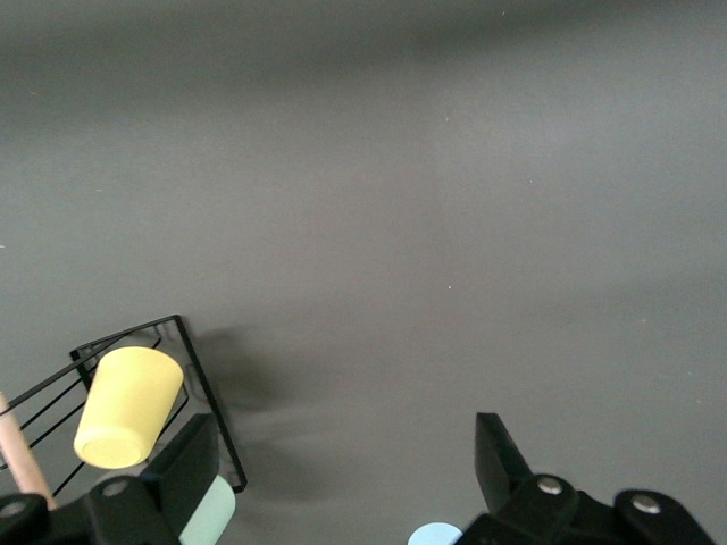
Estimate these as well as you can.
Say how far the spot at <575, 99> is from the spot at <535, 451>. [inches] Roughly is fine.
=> 16
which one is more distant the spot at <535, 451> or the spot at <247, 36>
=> spot at <535, 451>
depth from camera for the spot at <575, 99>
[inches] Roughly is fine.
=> 17
